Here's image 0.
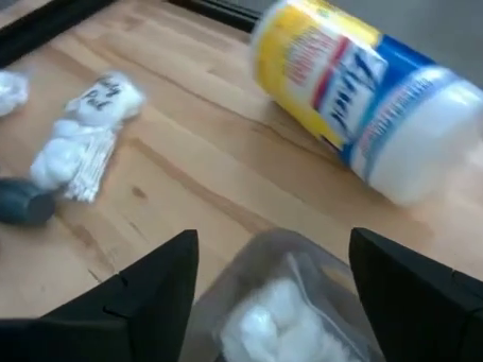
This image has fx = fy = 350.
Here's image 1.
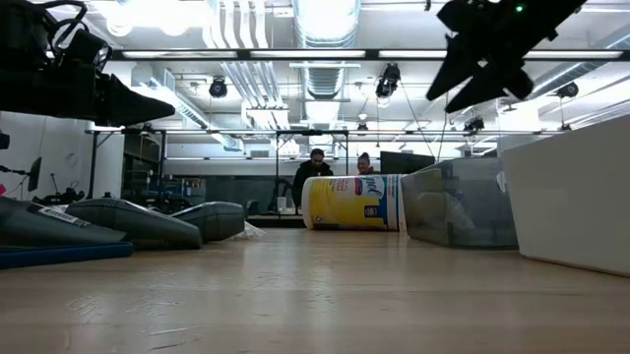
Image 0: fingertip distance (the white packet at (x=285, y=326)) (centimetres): 13.2
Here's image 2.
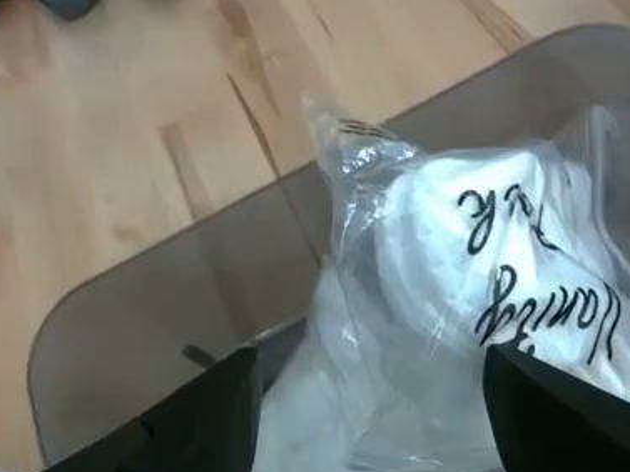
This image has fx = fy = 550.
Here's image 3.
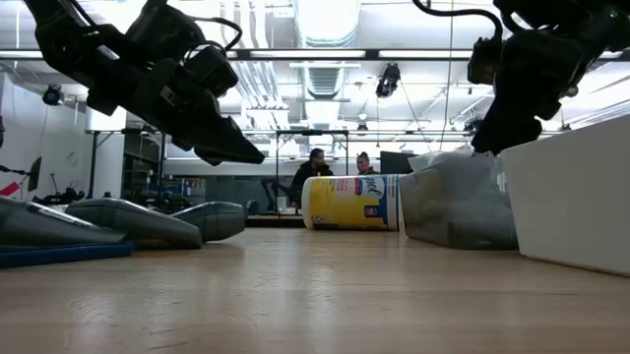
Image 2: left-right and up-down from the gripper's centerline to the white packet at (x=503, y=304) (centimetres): right: 3.1, up: 0.5
